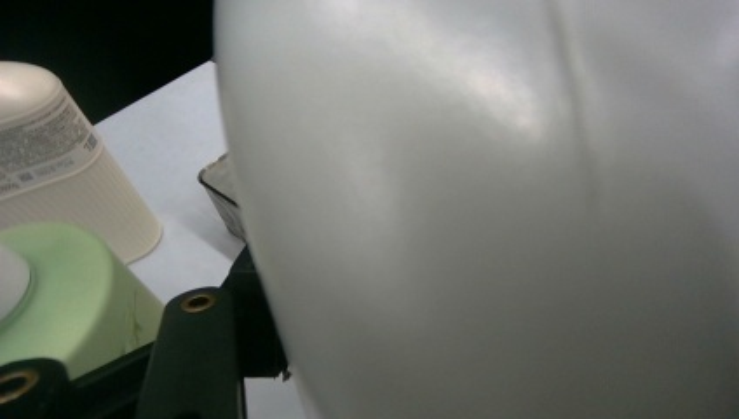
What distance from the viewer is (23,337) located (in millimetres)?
126

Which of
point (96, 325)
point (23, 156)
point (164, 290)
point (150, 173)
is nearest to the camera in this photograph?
point (96, 325)

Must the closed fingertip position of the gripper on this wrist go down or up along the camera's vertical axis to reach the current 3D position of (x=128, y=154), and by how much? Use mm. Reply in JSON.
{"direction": "up", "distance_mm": 71}

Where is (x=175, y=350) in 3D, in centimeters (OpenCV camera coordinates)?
(-3.1, 2.2, 6.0)

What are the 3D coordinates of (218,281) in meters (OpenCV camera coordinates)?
(-0.135, 0.066, 0.340)

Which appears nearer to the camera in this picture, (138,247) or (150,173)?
(138,247)

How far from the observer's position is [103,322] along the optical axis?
13.5 cm

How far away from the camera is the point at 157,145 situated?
45.2 cm

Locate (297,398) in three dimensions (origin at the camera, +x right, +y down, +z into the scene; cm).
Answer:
(-5.3, 14.1, 28.0)

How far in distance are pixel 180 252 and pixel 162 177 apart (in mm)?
109

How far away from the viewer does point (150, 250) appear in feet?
1.181

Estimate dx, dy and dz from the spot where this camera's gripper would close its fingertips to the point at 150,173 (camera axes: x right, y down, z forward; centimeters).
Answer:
(-25.4, -4.6, 31.2)

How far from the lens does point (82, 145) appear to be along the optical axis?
0.268 m

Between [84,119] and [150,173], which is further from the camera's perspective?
[150,173]

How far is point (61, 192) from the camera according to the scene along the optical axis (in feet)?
0.903

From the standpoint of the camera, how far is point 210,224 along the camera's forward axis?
0.380 m

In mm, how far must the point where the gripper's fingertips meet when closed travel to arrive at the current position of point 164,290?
301

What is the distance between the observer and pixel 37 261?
0.145m

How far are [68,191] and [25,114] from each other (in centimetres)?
6.3

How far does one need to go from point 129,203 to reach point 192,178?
0.317 feet

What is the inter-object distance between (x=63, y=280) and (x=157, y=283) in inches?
8.55

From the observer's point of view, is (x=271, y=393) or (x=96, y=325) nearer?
(x=96, y=325)

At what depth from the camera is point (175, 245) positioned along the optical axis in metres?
0.365

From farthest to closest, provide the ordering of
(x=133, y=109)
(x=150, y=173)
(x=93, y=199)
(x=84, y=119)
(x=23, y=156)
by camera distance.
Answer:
(x=133, y=109), (x=150, y=173), (x=93, y=199), (x=84, y=119), (x=23, y=156)

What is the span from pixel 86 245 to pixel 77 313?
0.103 feet

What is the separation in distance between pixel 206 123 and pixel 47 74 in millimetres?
228
